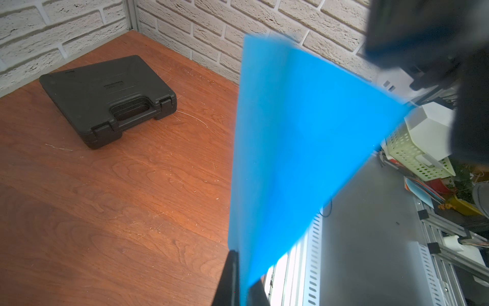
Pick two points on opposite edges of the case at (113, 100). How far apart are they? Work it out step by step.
Actual size ≈ 19.0 cm
Edges: (96, 63), (127, 129)
Size in pixels = √((127 - 96)² + (129 - 63)²) = 73 px
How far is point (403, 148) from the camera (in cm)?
62.7
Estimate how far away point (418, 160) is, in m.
0.632
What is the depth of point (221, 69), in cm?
70.6
